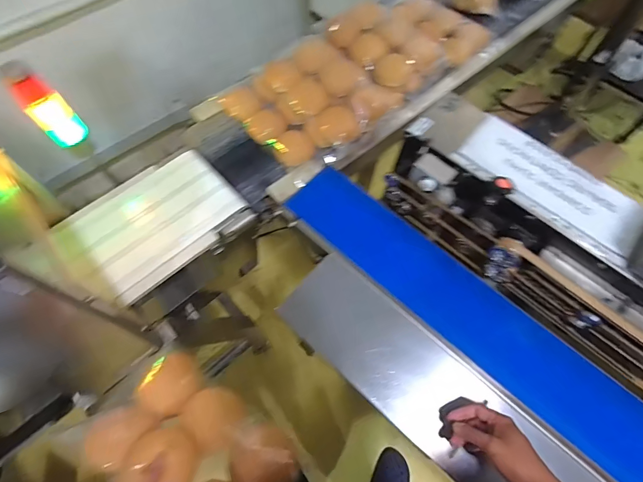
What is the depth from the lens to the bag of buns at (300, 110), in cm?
92.8
